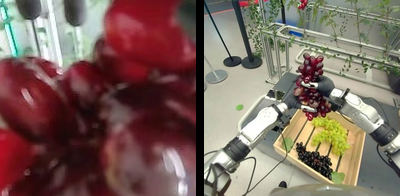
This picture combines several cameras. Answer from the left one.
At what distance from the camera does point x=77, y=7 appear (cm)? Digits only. 17.3
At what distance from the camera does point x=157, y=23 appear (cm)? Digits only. 10.4
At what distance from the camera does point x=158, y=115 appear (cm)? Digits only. 9.3
